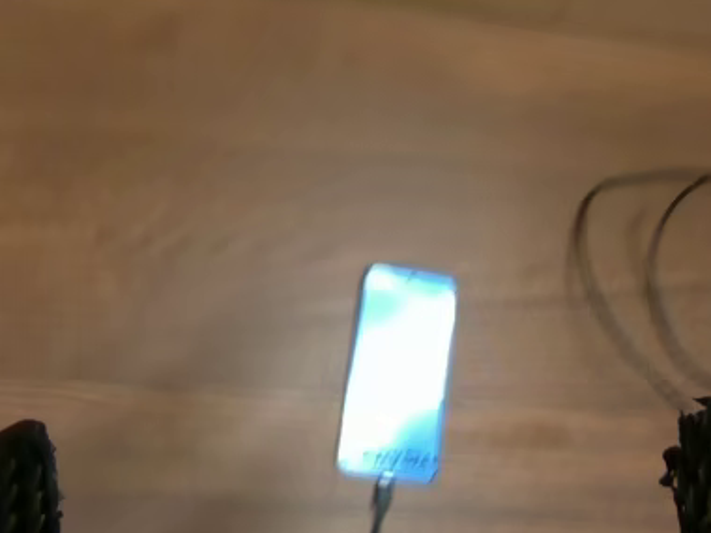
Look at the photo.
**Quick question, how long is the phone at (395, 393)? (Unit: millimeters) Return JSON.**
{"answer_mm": 159}

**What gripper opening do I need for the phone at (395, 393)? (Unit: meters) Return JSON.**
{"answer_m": 0.076}

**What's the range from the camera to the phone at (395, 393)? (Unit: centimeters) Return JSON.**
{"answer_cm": 46.7}

